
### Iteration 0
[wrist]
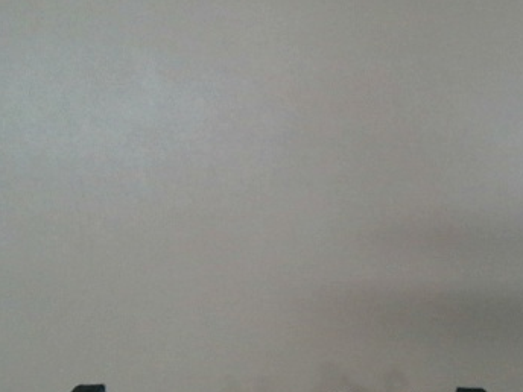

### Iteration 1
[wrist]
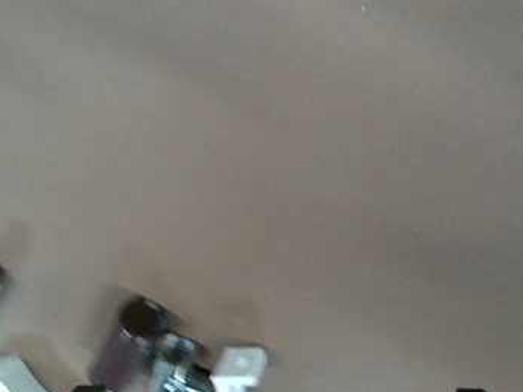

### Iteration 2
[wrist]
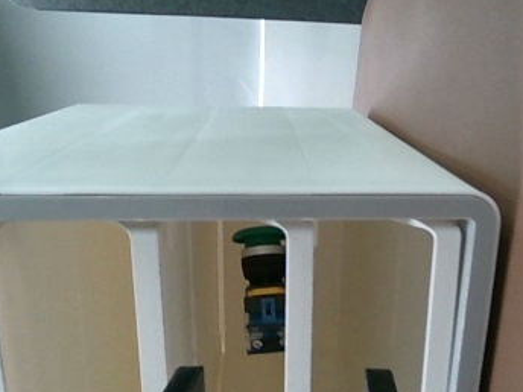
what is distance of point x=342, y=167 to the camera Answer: 11.5 inches
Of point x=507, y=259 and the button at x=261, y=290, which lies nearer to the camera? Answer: point x=507, y=259
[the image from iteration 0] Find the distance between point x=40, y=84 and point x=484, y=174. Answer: 18.2 inches
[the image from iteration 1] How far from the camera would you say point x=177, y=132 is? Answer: 11.7 inches
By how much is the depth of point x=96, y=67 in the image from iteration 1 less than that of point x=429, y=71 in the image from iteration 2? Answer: 3.6 inches
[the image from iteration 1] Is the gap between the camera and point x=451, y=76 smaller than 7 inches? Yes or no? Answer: no
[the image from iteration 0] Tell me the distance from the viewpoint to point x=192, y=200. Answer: 24.2 inches
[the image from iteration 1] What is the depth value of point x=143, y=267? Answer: 13.7 inches
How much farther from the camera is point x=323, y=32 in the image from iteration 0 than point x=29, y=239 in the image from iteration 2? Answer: 12.2 inches
